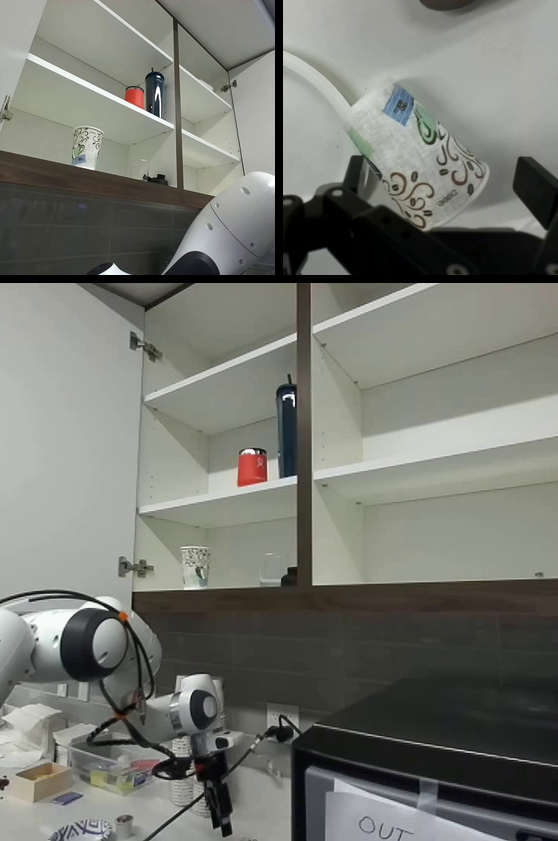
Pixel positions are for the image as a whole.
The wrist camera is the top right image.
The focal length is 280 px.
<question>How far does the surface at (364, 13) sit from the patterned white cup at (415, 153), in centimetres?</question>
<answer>About 12.8 centimetres</answer>
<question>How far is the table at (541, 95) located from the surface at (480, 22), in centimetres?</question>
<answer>About 7.9 centimetres</answer>
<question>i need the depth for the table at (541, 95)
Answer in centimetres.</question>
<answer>About 24.8 centimetres</answer>
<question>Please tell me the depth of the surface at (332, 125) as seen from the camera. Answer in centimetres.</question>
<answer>About 29.1 centimetres</answer>
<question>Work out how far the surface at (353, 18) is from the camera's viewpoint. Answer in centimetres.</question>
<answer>About 23.8 centimetres</answer>
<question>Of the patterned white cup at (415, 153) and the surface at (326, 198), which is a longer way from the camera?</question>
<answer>The patterned white cup at (415, 153)</answer>
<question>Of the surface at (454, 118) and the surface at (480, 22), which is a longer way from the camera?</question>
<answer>The surface at (454, 118)</answer>
